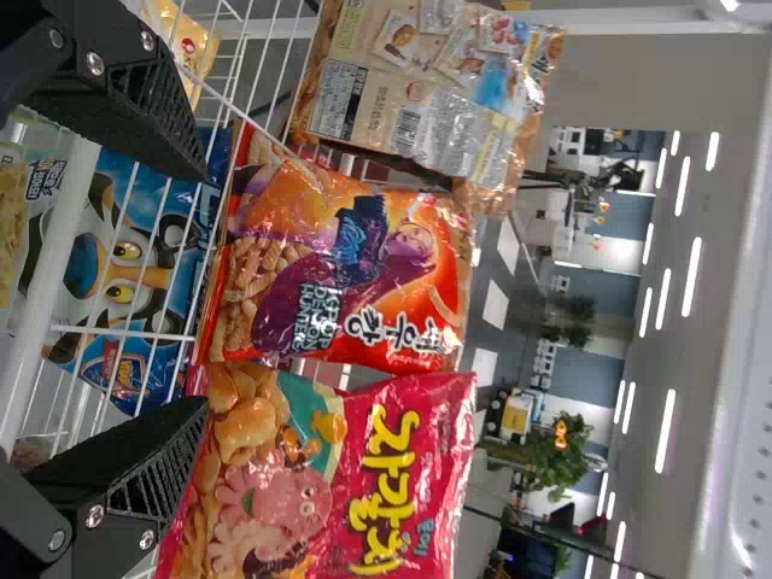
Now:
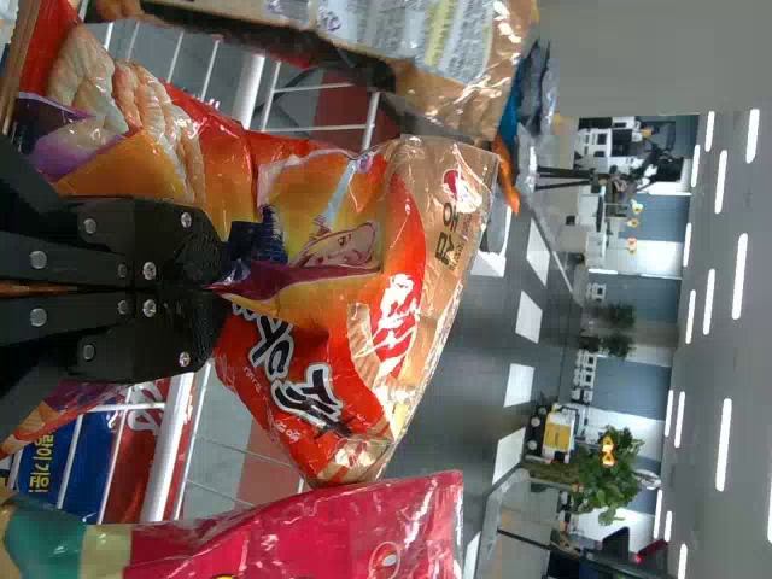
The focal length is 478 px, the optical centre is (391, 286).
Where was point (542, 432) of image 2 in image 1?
[501, 414]
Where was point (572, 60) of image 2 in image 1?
[553, 78]
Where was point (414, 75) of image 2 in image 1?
[463, 185]
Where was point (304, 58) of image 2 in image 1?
[401, 168]
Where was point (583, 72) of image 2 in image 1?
[562, 89]
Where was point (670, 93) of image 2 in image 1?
[636, 114]
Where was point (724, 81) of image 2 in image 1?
[682, 108]
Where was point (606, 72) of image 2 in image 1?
[582, 91]
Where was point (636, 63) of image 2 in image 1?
[608, 86]
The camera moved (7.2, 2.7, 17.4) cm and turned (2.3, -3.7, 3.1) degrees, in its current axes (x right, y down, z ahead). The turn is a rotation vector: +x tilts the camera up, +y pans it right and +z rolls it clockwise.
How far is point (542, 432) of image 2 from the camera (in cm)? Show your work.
Match in image 1: (501, 414)
Lens distortion: small
With the camera's turn undone = (501, 414) rotated by (-2.3, 3.7, -3.1) degrees = (543, 430)
Shift in y = 430 - 432 = -2 px, too small to triangulate
Depth by eye: about 670.6 cm
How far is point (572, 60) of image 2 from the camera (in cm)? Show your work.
Match in image 1: (553, 78)
Lens distortion: small
With the camera's turn undone = (553, 78) rotated by (-2.3, 3.7, -3.1) degrees = (574, 87)
Shift in y = 87 - 60 = 27 px
Pixels from centre = 87 - 286 = -199 px
Depth = (focal length * move down - pixels from centre * move ahead) / shift = (478 * 2.7 - (-199) * 17.4) / 27 = (1290.6 - (-3462.6)) / 27 = 4753.2 / 27 = 176.0 cm
